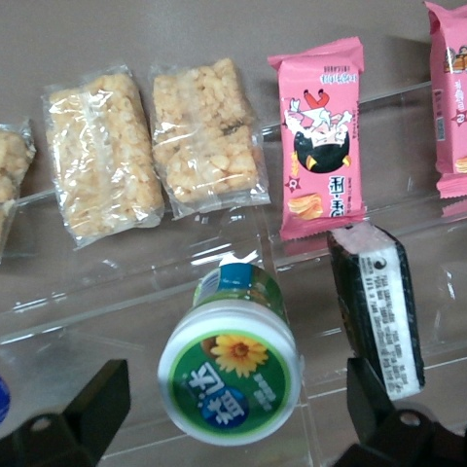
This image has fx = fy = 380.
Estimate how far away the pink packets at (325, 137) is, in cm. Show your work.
Real span ≈ 4.6 cm
Edge pixels: (282, 141), (358, 135)
Span in the image = √((358 − 282)² + (141 − 135)²) = 76 px
Depth = focal length × real span / span in the image = 380 × 4.6 / 76 = 23.0 cm
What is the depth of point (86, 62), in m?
0.277
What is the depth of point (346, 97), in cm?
22.2
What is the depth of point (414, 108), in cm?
28.7
